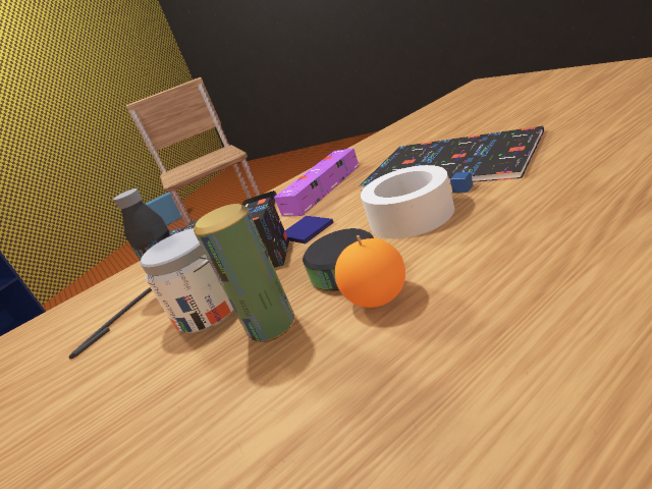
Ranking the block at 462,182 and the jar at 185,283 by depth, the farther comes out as the block.
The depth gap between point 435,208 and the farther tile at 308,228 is 11.7 cm.
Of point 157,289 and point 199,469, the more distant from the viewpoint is point 157,289.
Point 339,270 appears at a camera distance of 41.4 cm.
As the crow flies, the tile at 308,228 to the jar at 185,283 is 22.1 cm.
